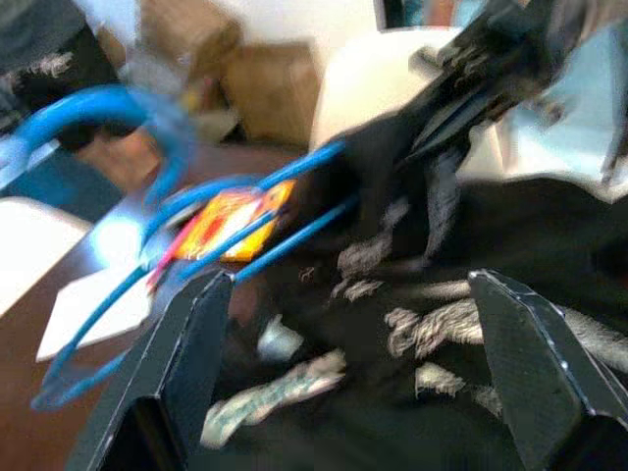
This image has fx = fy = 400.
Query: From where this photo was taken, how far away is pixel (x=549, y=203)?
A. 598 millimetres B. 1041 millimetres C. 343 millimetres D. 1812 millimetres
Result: C. 343 millimetres
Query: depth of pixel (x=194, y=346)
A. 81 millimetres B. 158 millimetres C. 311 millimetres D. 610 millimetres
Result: A. 81 millimetres
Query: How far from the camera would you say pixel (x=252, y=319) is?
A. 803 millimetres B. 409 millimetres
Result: B. 409 millimetres
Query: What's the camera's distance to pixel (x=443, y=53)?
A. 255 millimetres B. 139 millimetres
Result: A. 255 millimetres
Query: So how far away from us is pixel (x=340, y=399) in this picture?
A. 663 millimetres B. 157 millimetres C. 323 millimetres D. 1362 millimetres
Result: C. 323 millimetres
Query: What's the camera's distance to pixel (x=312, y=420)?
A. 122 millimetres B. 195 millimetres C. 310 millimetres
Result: C. 310 millimetres
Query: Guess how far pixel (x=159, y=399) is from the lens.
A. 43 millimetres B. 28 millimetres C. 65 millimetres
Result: C. 65 millimetres
